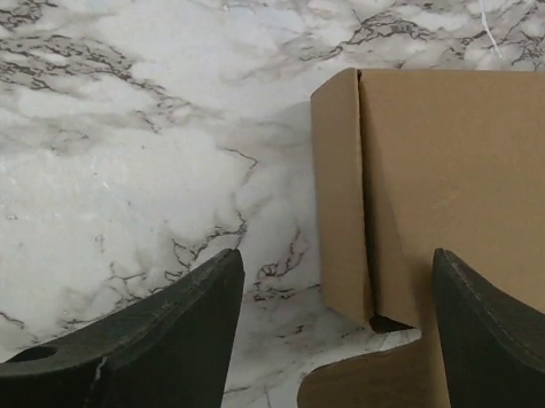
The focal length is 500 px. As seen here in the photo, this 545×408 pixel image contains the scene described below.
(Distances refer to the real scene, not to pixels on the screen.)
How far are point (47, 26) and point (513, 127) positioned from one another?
0.182 metres

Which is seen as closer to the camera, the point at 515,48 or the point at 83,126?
the point at 83,126

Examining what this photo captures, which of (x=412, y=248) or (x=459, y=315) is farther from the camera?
(x=412, y=248)

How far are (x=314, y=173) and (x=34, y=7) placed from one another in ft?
0.412

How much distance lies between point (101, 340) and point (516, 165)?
14.4cm

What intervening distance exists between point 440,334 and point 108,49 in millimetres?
167

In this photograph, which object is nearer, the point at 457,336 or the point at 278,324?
the point at 457,336

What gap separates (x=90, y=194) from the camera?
0.682 ft

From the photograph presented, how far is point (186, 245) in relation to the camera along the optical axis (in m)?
0.213

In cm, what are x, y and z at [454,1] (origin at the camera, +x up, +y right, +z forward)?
(10.3, 9.2, 23.8)

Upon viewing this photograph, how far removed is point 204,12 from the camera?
218 millimetres

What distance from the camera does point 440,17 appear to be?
0.236 m

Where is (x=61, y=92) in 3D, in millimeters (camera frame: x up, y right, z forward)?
(43, -80, 208)

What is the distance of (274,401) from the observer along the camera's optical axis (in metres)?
0.217

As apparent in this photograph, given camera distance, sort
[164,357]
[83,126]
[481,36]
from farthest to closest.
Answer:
[481,36] → [83,126] → [164,357]

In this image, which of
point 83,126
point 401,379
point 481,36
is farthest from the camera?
point 481,36

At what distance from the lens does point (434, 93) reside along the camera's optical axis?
17.1 centimetres

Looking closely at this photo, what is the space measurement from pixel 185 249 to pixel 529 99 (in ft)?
0.492

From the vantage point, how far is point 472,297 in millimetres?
97

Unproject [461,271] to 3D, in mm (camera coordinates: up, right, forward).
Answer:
(-16, 46, 115)

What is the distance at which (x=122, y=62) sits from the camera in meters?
0.212

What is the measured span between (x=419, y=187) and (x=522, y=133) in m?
0.050

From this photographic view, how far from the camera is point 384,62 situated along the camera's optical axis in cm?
23.0
